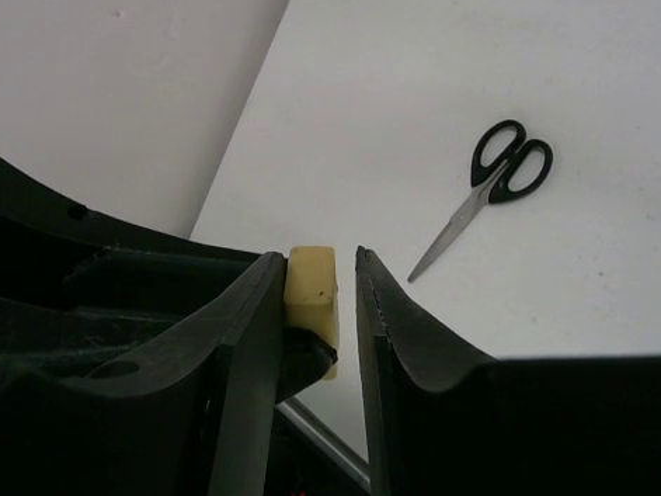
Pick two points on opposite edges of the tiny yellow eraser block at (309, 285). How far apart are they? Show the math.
Real size: about 2.3 cm
Edges: (308, 246), (312, 330)
Size in pixels = sqrt((312 - 308)^2 + (330 - 246)^2) = 84 px
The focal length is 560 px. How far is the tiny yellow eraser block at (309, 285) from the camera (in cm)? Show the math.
Depth = focal length * real size / size in pixels = 560 * 2.3 / 84 = 15.3 cm
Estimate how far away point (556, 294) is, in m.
0.389
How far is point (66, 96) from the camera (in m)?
0.570
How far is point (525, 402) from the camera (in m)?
0.032
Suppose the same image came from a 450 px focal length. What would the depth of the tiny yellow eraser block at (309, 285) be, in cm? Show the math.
Depth = focal length * real size / size in pixels = 450 * 2.3 / 84 = 12.3 cm
